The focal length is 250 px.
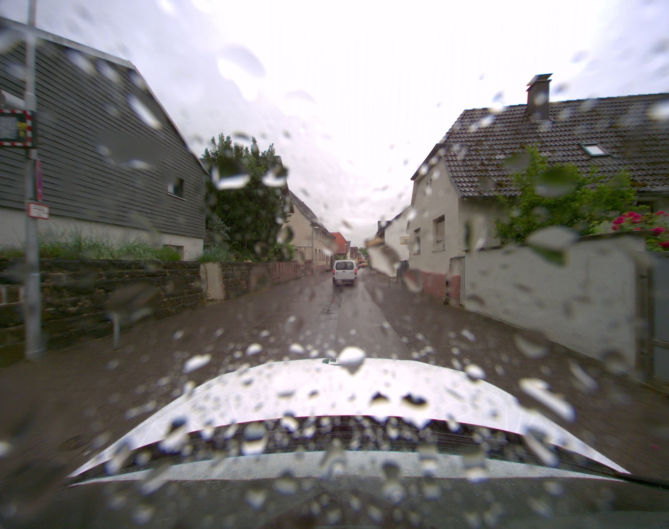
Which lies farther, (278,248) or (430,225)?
(278,248)

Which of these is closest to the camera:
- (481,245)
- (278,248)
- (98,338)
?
(98,338)

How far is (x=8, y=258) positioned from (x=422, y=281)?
40.7 ft

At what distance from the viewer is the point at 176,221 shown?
884 cm

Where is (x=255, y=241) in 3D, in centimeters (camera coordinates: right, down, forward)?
(-470, -120, 1398)

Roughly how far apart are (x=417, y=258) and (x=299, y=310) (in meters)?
8.04

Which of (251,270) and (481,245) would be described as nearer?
(481,245)

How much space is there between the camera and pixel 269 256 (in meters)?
16.7

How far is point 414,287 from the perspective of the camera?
13.9m

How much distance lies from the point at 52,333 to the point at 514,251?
857 centimetres

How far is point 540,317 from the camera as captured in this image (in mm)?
4748

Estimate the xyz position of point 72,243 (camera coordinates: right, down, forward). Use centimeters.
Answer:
(-533, -37, 500)

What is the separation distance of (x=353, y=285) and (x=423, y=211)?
7.01 m

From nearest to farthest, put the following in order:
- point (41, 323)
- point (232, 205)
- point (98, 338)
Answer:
point (41, 323)
point (98, 338)
point (232, 205)

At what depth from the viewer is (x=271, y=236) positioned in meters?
13.6

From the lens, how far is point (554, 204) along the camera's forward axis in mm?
5720

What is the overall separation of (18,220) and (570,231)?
11.3m

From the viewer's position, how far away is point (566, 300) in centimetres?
418

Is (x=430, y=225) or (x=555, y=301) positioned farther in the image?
(x=430, y=225)

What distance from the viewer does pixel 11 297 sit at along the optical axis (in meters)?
3.57

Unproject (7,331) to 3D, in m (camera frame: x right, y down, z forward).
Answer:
(-4.56, 0.93, 3.44)

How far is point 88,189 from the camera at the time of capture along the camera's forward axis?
5.87m

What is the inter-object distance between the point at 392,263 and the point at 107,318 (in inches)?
984
